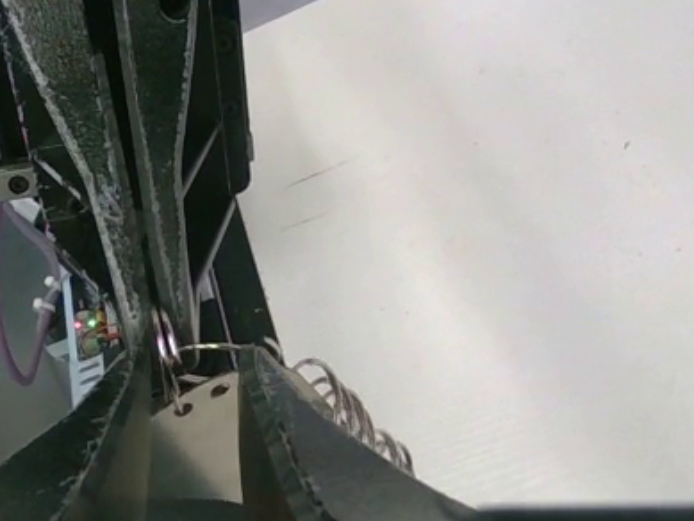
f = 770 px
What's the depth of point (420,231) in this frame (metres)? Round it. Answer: 0.57 m
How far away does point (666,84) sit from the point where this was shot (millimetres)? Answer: 593 mm
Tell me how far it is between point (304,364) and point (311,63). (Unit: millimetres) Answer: 299 mm
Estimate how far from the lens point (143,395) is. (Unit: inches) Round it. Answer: 5 in
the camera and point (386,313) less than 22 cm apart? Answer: no
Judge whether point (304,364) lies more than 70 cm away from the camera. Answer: no
